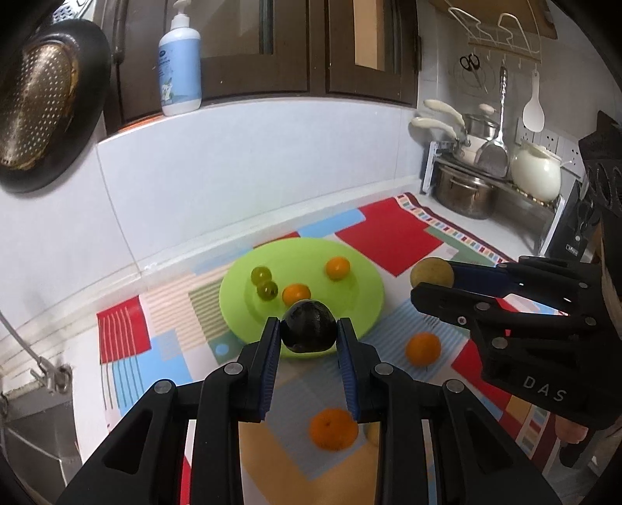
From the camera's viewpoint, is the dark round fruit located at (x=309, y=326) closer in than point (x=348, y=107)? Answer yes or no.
yes
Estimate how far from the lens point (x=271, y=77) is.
32.2 cm
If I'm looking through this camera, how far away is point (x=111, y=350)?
22.7 cm
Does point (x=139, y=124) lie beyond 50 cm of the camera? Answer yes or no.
no
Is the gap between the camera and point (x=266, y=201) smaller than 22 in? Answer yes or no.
yes
